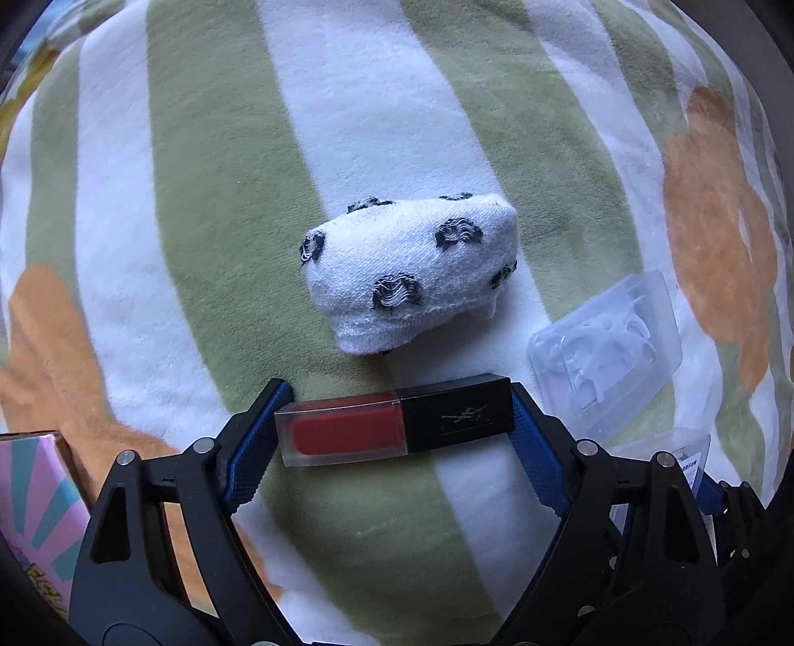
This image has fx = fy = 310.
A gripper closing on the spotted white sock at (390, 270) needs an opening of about 1.6 inches.
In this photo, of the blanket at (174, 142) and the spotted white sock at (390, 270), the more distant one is the blanket.
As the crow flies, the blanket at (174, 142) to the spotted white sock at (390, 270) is 5.1 inches.
